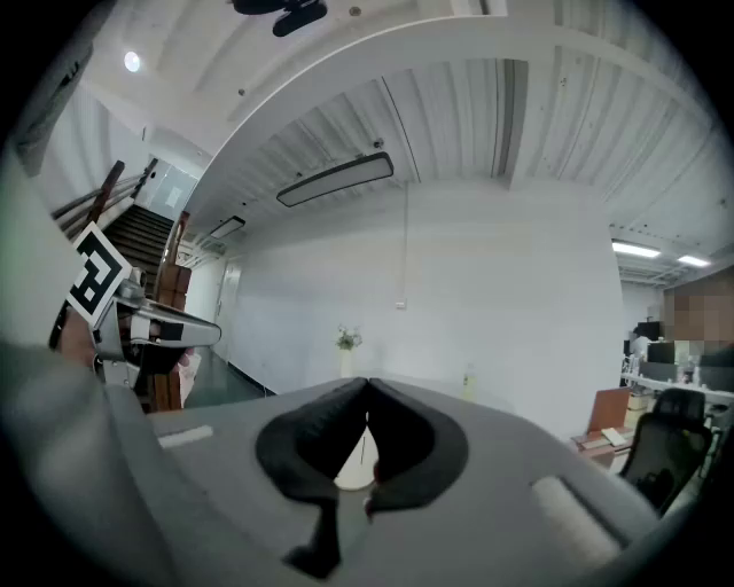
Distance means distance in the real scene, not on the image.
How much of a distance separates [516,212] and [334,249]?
177.7 cm

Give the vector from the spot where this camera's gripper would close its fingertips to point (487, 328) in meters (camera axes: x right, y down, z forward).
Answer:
(0.865, 0.191, 0.978)

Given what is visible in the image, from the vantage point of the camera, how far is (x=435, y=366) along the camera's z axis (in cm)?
119.9

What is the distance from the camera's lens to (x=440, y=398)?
8.1 cm

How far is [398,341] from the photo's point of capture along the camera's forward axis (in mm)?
1361

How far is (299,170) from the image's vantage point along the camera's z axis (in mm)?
1544

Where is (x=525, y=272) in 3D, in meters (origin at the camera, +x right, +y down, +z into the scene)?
(1.168, -0.163, 1.018)

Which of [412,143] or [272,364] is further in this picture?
[272,364]

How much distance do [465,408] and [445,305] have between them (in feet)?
4.279

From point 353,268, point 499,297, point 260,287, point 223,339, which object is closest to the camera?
point 499,297

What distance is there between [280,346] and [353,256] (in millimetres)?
1400

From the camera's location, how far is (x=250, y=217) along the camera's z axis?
246.1cm

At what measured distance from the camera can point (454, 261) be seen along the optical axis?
1.279m

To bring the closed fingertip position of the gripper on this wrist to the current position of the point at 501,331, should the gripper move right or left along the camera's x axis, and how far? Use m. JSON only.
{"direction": "right", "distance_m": 0.952}

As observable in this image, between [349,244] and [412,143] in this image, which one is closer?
[412,143]

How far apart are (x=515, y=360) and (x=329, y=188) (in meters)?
1.970

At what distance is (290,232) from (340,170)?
57.53 inches

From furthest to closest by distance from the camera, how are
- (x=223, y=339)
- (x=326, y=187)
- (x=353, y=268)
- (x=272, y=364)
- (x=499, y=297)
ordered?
(x=223, y=339) > (x=272, y=364) > (x=353, y=268) > (x=326, y=187) > (x=499, y=297)

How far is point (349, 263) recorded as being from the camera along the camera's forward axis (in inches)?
67.73

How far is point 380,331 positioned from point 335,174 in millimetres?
1324

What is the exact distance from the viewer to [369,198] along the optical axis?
178.7 centimetres

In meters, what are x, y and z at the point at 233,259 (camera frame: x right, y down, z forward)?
(-2.852, -0.737, 3.118)

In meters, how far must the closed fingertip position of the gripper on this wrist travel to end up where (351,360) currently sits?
1.001

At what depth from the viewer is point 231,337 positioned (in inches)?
102.27

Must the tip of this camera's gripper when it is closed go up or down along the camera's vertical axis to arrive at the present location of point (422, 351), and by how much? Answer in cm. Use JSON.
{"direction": "down", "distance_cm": 38.5}

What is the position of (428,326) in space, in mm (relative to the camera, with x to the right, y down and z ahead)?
(465, 245, 1281)

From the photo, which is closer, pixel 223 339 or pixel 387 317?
pixel 387 317
